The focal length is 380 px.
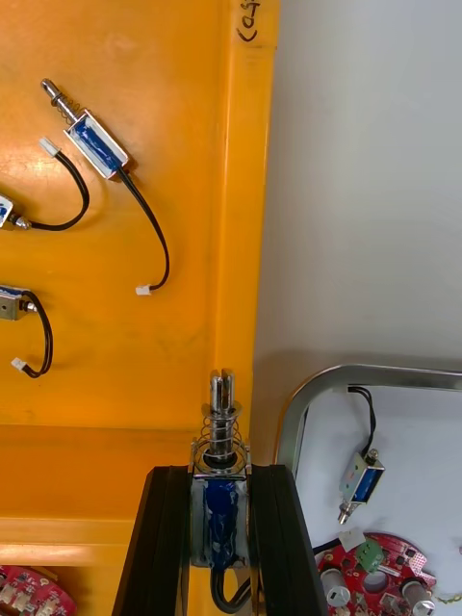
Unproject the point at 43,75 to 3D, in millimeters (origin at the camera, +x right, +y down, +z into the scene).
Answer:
(-88, -110, 184)

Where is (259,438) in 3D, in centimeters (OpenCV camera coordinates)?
(2.4, 9.0, 24.3)

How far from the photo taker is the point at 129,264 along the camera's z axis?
0.690 ft

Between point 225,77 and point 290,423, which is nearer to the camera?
point 225,77

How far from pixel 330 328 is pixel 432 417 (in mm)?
93

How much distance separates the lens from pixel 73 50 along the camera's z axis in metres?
0.181

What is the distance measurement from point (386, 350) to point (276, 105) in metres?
0.154

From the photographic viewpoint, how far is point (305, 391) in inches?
7.95

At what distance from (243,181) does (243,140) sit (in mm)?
14

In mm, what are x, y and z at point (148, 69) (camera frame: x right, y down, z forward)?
(-36, -113, 185)

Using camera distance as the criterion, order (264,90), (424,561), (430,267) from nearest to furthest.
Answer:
(264,90)
(430,267)
(424,561)

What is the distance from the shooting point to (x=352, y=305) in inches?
8.71

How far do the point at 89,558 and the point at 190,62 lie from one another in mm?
248

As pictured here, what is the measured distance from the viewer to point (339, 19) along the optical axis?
18.3 centimetres

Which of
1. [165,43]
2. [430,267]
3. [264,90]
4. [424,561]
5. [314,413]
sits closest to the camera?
[264,90]

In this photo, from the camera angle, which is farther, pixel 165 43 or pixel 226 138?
pixel 165 43

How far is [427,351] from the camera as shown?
0.753 feet

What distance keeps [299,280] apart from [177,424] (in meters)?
0.118

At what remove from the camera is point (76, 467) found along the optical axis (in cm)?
20.7

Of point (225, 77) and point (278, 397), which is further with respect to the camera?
point (278, 397)

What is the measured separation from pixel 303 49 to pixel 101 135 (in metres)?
0.109

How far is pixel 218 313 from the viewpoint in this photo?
0.495 ft

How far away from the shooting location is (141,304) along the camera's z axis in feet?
0.712
